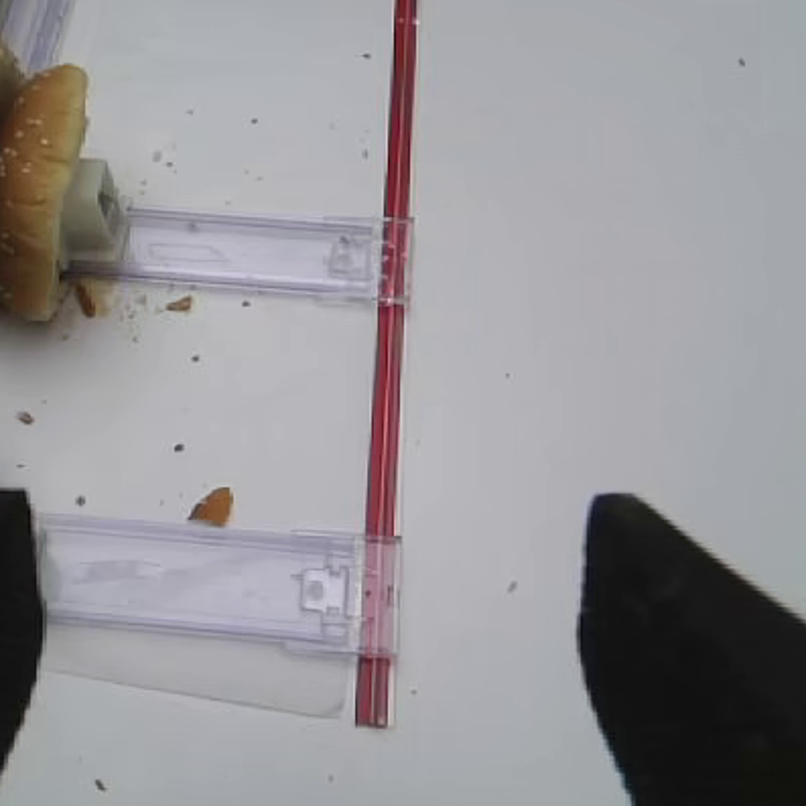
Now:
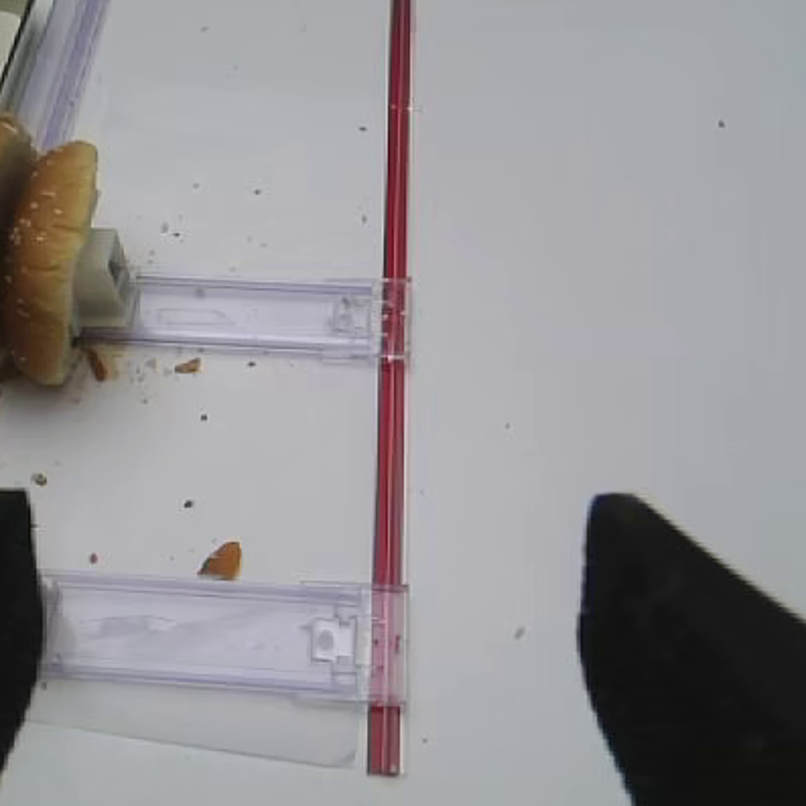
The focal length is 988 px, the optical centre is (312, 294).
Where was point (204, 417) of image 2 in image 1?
[195, 358]
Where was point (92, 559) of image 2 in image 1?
[79, 501]
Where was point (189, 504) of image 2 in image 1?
[180, 447]
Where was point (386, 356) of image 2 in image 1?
[385, 299]
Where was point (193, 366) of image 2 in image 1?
[185, 304]
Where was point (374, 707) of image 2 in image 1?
[364, 658]
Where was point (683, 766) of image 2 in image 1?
on the gripper
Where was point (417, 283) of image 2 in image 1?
[418, 223]
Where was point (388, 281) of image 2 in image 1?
[389, 220]
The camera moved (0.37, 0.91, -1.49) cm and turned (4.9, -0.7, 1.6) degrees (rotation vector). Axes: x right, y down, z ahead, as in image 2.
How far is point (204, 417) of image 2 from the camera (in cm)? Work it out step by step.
Match in image 1: (195, 358)
Lens distortion: small
Without the rotation = (195, 358) rotated by (-4.9, 0.7, -1.6) degrees = (209, 446)
Parallax in y = 446 − 417 = 29 px
Pixels from centre = 446 − 294 = 152 px
Depth = (focal length × move down − pixels from centre × move ahead) / parallax = (988 × 0.91 − 152 × (-1.49)) / 29 = (899.08 − (-226.48)) / 29 = 1125.56 / 29 = 38.8 cm
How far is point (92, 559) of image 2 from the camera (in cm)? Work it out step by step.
Match in image 1: (79, 501)
Lens distortion: small
Without the rotation = (79, 501) rotated by (-4.9, 0.7, -1.6) degrees = (94, 597)
Parallax in y = 597 − 559 = 38 px
Pixels from centre = 597 − 294 = 303 px
Depth = (focal length × move down − pixels from centre × move ahead) / parallax = (988 × 0.91 − 303 × (-1.49)) / 38 = (899.08 − (-451.47)) / 38 = 1350.55 / 38 = 35.5 cm
